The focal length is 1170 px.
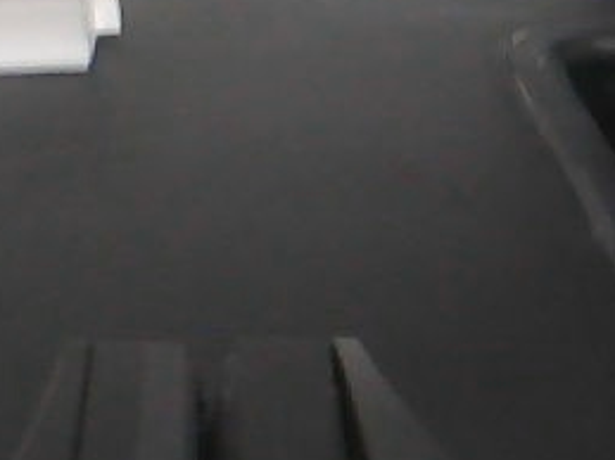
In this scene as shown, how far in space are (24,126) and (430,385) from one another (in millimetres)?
272

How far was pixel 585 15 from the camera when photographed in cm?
68.3

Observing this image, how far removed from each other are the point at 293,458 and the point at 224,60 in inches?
21.96

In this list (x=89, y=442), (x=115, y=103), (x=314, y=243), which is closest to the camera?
(x=89, y=442)

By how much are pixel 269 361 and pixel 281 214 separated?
0.391 meters

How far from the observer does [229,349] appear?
42.4 centimetres

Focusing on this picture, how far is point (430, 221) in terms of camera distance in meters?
0.496

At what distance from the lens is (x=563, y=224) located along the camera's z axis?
0.491m

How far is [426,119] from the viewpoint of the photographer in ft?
1.892

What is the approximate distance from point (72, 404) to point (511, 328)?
341 mm

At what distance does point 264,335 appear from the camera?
430 mm

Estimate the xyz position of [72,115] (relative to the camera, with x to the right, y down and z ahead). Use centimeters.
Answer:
(-12.0, -5.9, 59.1)

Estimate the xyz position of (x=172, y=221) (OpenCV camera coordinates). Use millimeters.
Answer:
(-58, -3, 500)

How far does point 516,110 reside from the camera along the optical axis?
0.582 meters

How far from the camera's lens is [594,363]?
415 mm

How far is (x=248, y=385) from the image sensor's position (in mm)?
109

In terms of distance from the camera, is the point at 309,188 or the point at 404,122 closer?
the point at 309,188

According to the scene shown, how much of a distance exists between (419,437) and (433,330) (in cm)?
33.2

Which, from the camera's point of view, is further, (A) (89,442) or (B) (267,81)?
(B) (267,81)

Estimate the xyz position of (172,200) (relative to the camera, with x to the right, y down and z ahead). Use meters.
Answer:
(-0.060, -0.013, 0.516)

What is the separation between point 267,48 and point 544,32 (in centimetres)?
15.5

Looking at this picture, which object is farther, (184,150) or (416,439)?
(184,150)

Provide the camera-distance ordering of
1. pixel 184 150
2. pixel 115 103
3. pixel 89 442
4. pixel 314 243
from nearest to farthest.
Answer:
pixel 89 442 → pixel 314 243 → pixel 184 150 → pixel 115 103
